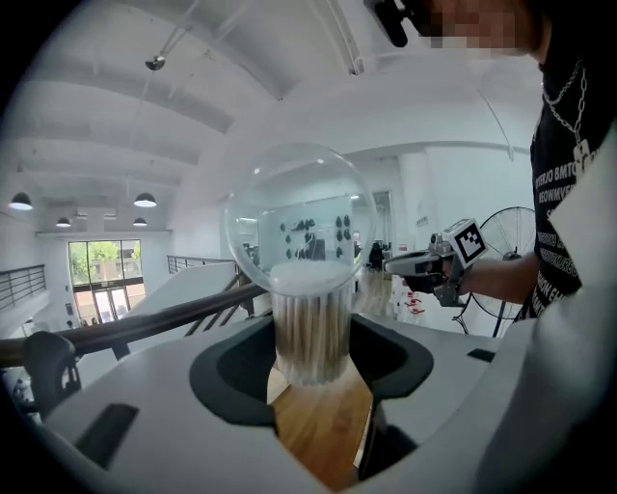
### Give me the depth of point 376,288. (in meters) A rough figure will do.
About 3.56 m.

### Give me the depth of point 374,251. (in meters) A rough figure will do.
About 5.75 m.

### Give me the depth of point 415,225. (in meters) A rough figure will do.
About 1.92 m.

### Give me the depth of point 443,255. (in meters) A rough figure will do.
About 0.19 m.

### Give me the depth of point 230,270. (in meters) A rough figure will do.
About 2.21 m.

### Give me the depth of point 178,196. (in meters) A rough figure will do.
About 3.69 m.

